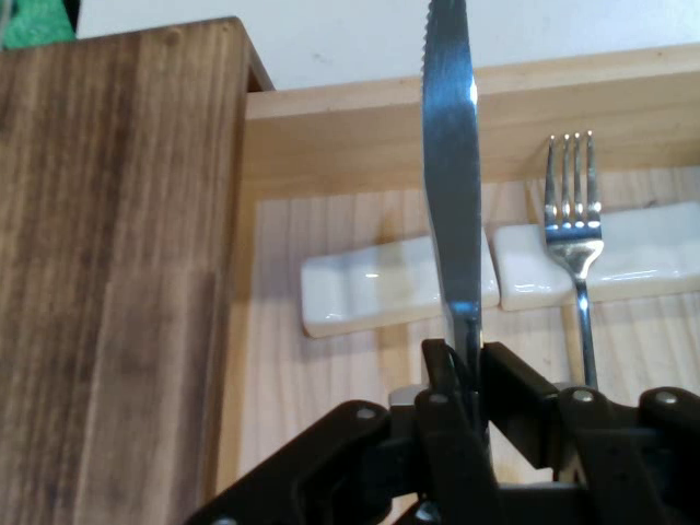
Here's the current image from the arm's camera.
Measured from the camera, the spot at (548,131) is 12.9 inches away.
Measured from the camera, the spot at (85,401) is 10.3 inches away.
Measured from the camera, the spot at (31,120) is 12.6 inches away.
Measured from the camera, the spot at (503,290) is 13.3 inches away.
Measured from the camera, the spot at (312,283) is 14.1 inches away.
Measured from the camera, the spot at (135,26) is 20.5 inches away.
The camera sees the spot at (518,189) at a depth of 14.7 inches.
